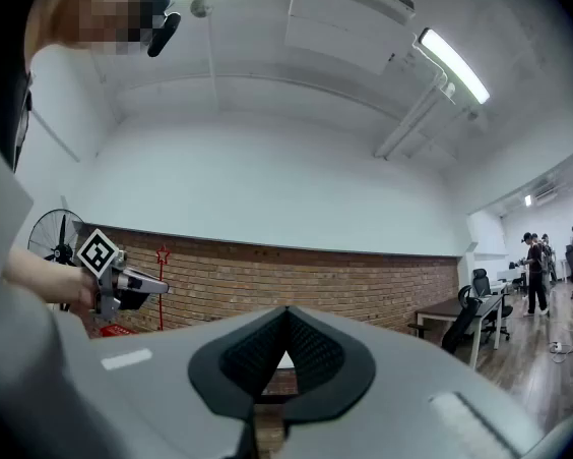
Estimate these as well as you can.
Input: What's the depth of the point at x=323, y=110 in this frame in m? Number only.
Output: 1.61
Input: the camera and the point at x=340, y=186 more than 3 metres apart? (yes/no)
Output: no
Input: does the point at x=226, y=119 sit further than 4 metres away from the lens
(yes/no)
Output: no
Input: Distance of the point at x=346, y=296 from the lens in m? Number only.
Output: 1.32
Input: How far does the camera sit from the point at x=370, y=313 in m? Number only.
Output: 1.29
Input: Is the point at x=289, y=227 more than 0.6 metres from where the picture was taken? (yes/no)
Output: yes
